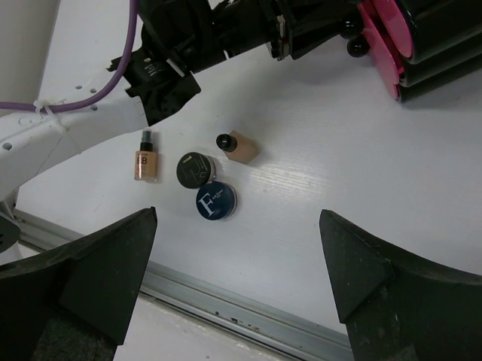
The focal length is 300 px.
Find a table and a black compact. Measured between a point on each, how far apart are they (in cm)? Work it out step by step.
Table: pixel (361, 173), depth ~ 41.5 cm
Black compact: pixel (194, 168), depth ~ 48.9 cm
Difference in the image plane ~ 24.9 cm
Depth difference = 48.9 - 41.5 = 7.4 cm
Total distance = sqrt(difference in the image plane**2 + depth difference**2) = sqrt(24.9**2 + 7.4**2) = 26.0 cm
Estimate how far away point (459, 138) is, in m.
0.375
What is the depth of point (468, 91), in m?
0.375
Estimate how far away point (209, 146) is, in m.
0.512
